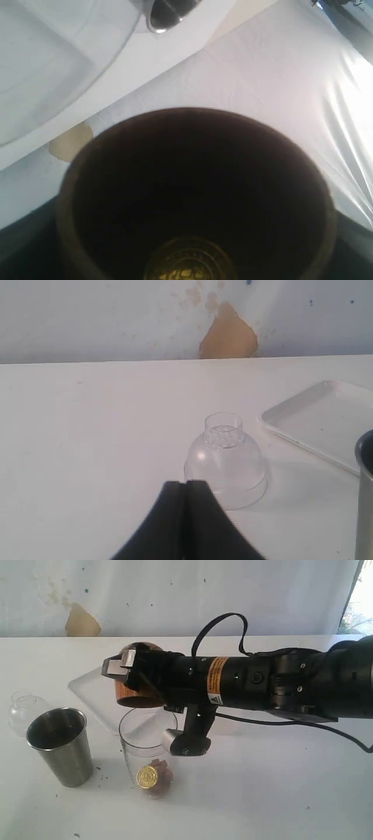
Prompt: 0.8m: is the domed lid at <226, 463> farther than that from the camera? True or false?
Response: False.

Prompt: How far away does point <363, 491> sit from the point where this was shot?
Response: It's roughly 0.247m from the lens.

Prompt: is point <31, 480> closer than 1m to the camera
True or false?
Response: True.

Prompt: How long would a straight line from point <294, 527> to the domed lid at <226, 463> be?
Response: That's roughly 0.084m.

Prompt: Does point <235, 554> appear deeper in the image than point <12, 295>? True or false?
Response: False.

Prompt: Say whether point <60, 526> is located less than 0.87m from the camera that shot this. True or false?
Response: True.

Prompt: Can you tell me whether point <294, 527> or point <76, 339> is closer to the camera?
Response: Closer: point <294, 527>

